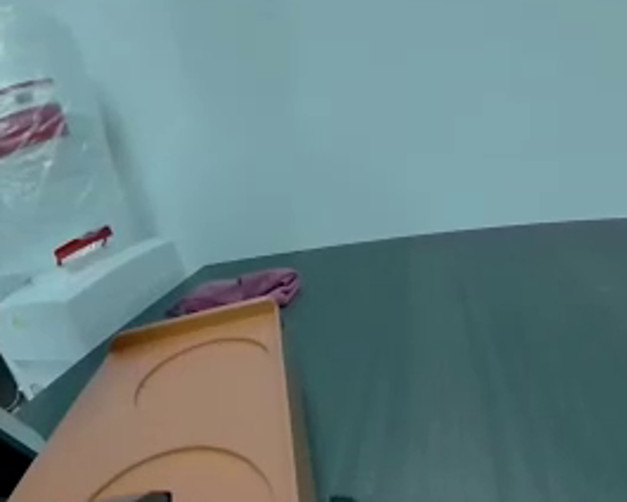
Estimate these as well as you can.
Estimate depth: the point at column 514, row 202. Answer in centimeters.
54.7 cm
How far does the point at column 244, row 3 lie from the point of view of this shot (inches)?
21.3 in
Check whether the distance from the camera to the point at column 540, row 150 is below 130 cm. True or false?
true
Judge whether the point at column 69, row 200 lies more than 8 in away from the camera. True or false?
true
